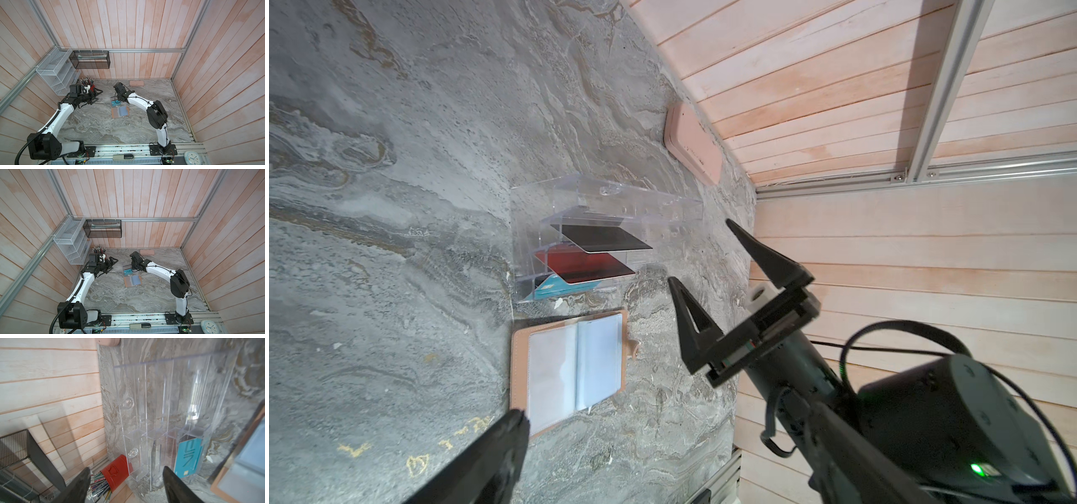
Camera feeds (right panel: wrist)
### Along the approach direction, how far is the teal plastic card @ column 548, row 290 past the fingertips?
18.0 cm

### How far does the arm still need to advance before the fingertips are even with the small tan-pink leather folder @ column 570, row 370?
16.1 cm

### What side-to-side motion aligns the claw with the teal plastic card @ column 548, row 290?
11.8 cm to the left

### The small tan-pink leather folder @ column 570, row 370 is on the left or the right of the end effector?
left

